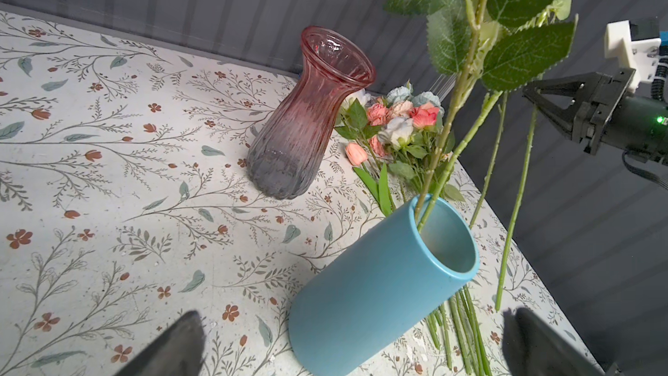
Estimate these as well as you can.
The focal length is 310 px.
Rotate this image 180 degrees: would the pink rose near 357,155 then appear lower than the blue vase near 397,273? Yes.
To stretch a string straight from the camera to one object, which needs the shorter string, the pink rose near 357,155 or the blue vase near 397,273? The blue vase.
Looking from the bottom of the picture upward, is the blue vase near 397,273 seen earlier than the pink rose near 357,155? Yes.
